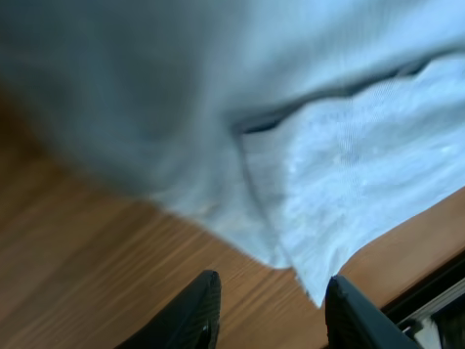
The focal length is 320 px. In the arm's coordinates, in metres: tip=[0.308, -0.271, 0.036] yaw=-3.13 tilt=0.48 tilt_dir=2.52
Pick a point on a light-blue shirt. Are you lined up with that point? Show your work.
Light-blue shirt: at (382, 144)
Spot straight below the gripper: (232, 192)
Gap right in the image ≈ 0.070 m
Gap up in the image ≈ 0.004 m
Image right, in the arm's axes = (cos(yaw), sin(yaw)) = (cos(-3.13), sin(-3.13)) = (-1.000, -0.012)
Image up, in the arm's axes = (-sin(yaw), cos(yaw)) = (0.012, -1.000)
Move = gap right * image right + gap up * image up = 0.070 * (-1.000, -0.012) + 0.004 * (0.012, -1.000) = (-0.070, -0.005) m
New position = tip + move = (0.308, -0.271) + (-0.070, -0.005) = (0.238, -0.276) m
Distance to move = sqrt((-0.070)^2 + (-0.005)^2) = 0.070 m
Lined up (within 0.02 m)? 0.070 >= 0.02, so no
